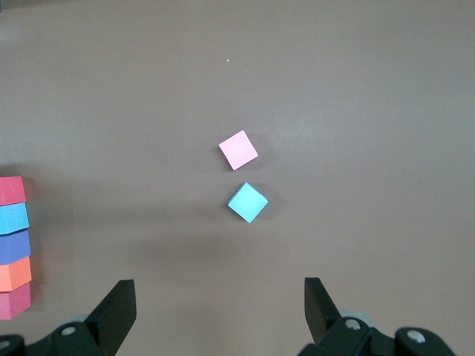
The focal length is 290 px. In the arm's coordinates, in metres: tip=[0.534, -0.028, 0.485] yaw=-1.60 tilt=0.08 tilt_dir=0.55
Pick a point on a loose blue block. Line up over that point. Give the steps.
Loose blue block: at (246, 202)
Spot straight below the gripper: (241, 198)
Error right in the picture ≈ 0.010 m
Error up in the picture ≈ -0.010 m
Picture right, in the arm's axes = (cos(yaw), sin(yaw)) = (cos(-1.60), sin(-1.60)) = (-0.029, -1.000)
Picture up, in the arm's axes = (-sin(yaw), cos(yaw)) = (1.000, -0.029)
Move = error right × picture right + error up × picture up = 0.010 × (-0.029, -1.000) + (-0.010) × (1.000, -0.029) = (-0.010, -0.010) m
New position = tip + move = (0.534, -0.028) + (-0.010, -0.010) = (0.524, -0.038) m
Distance to move = √((-0.010)² + (-0.010)²) = 0.014 m
Lined up before the move (within 0.02 m)? 0.014 < 0.02, so yes
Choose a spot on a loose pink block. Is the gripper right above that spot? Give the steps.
Loose pink block: at (237, 150)
Spot straight below the gripper: (241, 198)
Error right in the picture ≈ -0.007 m
Error up in the picture ≈ 0.098 m
Picture right, in the arm's axes = (cos(yaw), sin(yaw)) = (cos(-1.60), sin(-1.60)) = (-0.029, -1.000)
Picture up, in the arm's axes = (-sin(yaw), cos(yaw)) = (1.000, -0.029)
Move = error right × picture right + error up × picture up = -0.007 × (-0.029, -1.000) + 0.098 × (1.000, -0.029) = (0.098, 0.004) m
New position = tip + move = (0.534, -0.028) + (0.098, 0.004) = (0.632, -0.024) m
Distance to move = √(0.098² + 0.004²) = 0.098 m
Lined up (within 0.02 m)? 0.098 ≥ 0.02, so no
